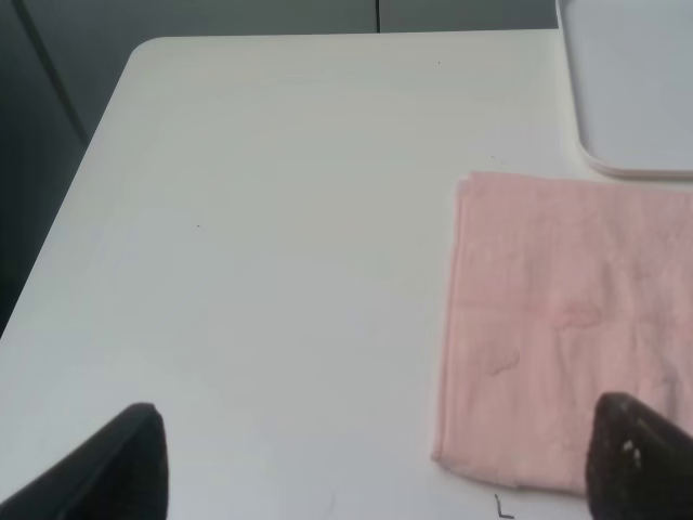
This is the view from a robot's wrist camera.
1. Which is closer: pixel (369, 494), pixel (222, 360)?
Pixel (369, 494).
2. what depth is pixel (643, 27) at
638 mm.
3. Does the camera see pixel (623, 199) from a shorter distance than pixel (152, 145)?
Yes.
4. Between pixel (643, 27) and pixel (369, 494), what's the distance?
520 mm.
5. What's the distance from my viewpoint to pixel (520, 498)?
367 mm.
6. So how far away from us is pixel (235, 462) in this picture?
388 mm.
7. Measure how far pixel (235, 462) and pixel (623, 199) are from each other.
334 mm.
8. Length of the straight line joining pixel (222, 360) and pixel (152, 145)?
235 mm.
